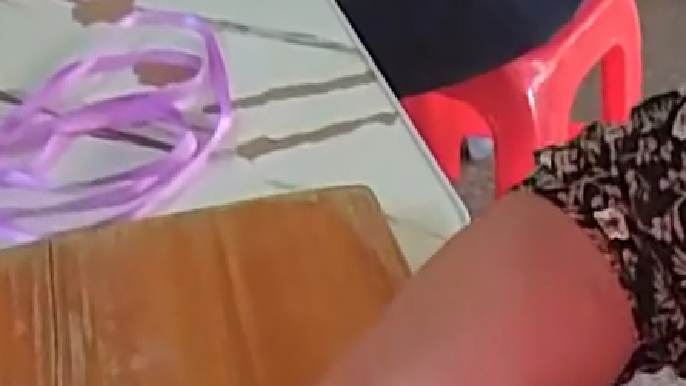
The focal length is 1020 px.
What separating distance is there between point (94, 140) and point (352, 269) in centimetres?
23.0

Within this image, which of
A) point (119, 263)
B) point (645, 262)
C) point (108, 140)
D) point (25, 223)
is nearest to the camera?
point (645, 262)

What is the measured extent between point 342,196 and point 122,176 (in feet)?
0.455

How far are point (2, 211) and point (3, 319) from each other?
0.475ft

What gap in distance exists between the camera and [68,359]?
38.1cm

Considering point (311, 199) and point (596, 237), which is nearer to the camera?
point (596, 237)

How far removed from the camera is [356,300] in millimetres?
402

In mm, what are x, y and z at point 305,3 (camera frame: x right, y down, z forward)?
(-29, -142, 779)

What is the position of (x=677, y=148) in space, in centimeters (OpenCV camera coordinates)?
(10.3, -1.4, 31.6)

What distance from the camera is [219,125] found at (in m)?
0.586

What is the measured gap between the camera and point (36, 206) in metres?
0.534

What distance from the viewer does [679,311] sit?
327 millimetres

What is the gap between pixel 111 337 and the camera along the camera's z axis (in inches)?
15.24

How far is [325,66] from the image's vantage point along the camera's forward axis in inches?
25.82

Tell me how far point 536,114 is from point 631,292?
95.7 centimetres

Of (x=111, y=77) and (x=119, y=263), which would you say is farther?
(x=111, y=77)

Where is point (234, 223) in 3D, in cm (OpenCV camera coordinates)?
(-4.7, 1.4, 43.9)

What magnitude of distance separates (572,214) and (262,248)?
14.8 centimetres

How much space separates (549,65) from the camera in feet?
3.825

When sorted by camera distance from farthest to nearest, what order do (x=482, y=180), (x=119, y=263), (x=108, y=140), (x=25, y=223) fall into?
(x=482, y=180) → (x=108, y=140) → (x=25, y=223) → (x=119, y=263)

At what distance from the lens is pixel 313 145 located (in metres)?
0.565

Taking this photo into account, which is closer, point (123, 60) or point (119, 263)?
point (119, 263)

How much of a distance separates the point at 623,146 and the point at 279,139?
267mm
